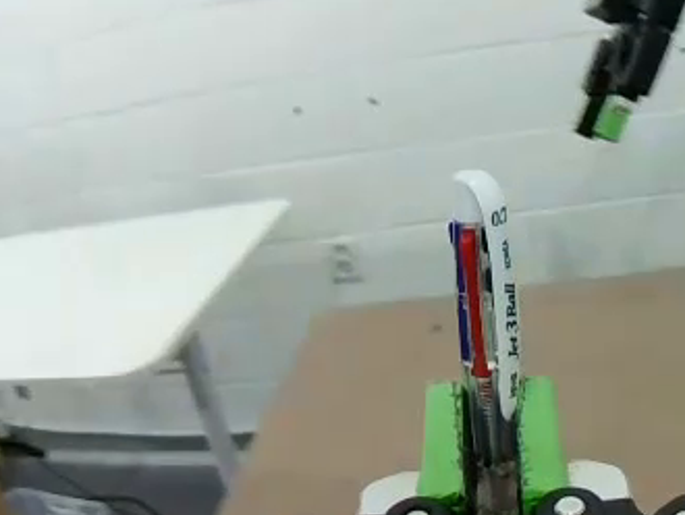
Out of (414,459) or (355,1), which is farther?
(355,1)

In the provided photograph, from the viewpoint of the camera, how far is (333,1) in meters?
1.625

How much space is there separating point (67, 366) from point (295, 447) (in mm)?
355

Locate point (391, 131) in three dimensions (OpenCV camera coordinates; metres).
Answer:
(0.110, -0.289, 1.718)

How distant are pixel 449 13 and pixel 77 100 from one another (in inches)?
38.04

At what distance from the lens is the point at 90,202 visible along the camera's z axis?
6.403 feet

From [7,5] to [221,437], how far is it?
1.319m

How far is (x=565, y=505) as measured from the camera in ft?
0.340

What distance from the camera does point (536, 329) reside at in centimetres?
68.9

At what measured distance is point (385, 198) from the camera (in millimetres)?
1787

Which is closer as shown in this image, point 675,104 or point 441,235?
point 675,104

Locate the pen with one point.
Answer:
(490, 345)

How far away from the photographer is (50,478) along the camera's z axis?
2224 millimetres

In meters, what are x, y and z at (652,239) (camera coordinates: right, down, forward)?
(0.735, -0.038, 1.685)

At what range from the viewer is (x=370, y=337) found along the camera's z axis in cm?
74.3

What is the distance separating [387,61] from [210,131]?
0.468 meters

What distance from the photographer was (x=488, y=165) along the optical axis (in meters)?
1.703

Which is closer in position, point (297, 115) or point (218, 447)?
point (218, 447)
